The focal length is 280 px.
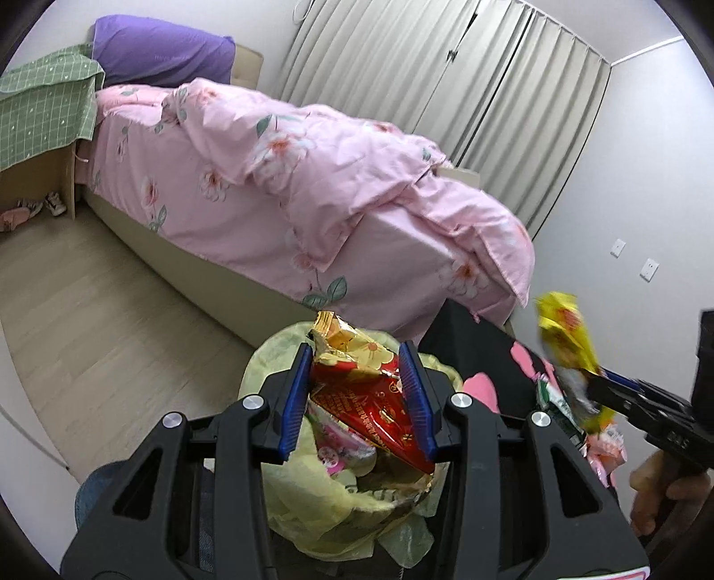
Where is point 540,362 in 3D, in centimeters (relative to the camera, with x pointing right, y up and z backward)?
(40.3, -16.6, -47.4)

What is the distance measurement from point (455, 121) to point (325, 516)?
2363mm

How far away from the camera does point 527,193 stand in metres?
1.85

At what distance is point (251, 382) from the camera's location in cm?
21.4

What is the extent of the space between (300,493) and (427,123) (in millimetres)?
2336

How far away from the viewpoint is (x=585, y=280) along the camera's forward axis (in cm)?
111.8

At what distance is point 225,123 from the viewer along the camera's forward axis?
17.81 inches

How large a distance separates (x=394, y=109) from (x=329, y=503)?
7.885 ft

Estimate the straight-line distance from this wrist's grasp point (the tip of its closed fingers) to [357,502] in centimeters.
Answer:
13.6

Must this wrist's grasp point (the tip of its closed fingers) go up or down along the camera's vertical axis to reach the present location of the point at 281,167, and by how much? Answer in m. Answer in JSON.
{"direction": "up", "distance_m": 0.232}

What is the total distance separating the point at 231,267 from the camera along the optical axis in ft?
2.17

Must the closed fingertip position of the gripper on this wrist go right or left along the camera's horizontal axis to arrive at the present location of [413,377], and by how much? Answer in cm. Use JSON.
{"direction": "right", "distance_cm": 2.2}

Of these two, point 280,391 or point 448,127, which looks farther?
point 448,127

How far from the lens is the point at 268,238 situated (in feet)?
1.95

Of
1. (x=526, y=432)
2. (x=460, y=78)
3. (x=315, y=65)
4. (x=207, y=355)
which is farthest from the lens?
(x=315, y=65)

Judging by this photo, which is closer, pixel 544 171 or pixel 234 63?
pixel 234 63

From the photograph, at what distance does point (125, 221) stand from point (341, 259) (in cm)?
89.3

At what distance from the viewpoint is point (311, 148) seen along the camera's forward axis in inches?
16.70

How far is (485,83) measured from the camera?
1564 millimetres

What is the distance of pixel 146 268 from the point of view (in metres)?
0.83

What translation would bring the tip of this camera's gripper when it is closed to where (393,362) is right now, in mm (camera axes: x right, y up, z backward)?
(19, -2, 6)

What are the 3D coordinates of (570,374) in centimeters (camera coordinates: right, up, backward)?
(16.3, -6.7, -15.0)

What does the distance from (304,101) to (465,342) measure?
2.49 metres

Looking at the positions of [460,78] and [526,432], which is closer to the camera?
[526,432]

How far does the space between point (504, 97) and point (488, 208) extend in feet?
6.43

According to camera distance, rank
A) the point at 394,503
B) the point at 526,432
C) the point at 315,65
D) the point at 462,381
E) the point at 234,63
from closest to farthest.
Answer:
the point at 526,432, the point at 394,503, the point at 462,381, the point at 234,63, the point at 315,65

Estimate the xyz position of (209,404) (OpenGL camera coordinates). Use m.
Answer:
(-0.388, -0.321, -0.613)
